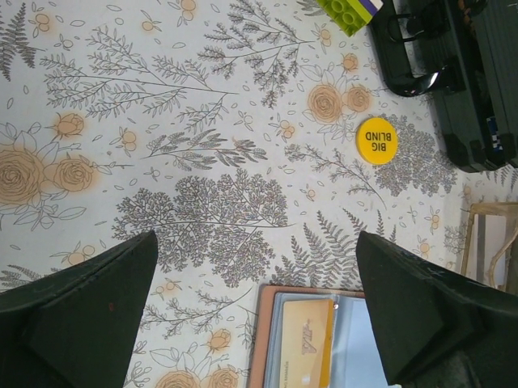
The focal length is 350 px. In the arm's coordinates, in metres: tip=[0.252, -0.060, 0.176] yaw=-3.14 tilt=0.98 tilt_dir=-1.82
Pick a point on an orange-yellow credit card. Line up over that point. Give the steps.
Orange-yellow credit card: at (308, 314)
Where the gripper would land: (195, 228)
Error right in the image ≈ 0.106 m
Error up in the image ≈ -0.081 m
Image right, in the arm's axes = (cos(yaw), sin(yaw)) = (cos(-3.14), sin(-3.14)) = (-1.000, -0.002)
Image up, in the arm's axes = (-sin(yaw), cos(yaw)) = (0.002, -1.000)
Move = error right * image right + error up * image up = 0.106 * (-1.000, -0.002) + (-0.081) * (0.002, -1.000) = (-0.106, 0.081) m
New position = tip + move = (0.252, -0.060) + (-0.106, 0.081) = (0.146, 0.021) m
Distance to move = sqrt((-0.106)^2 + 0.081^2) = 0.133 m
Lined up already (within 0.02 m)? 0.133 >= 0.02, so no
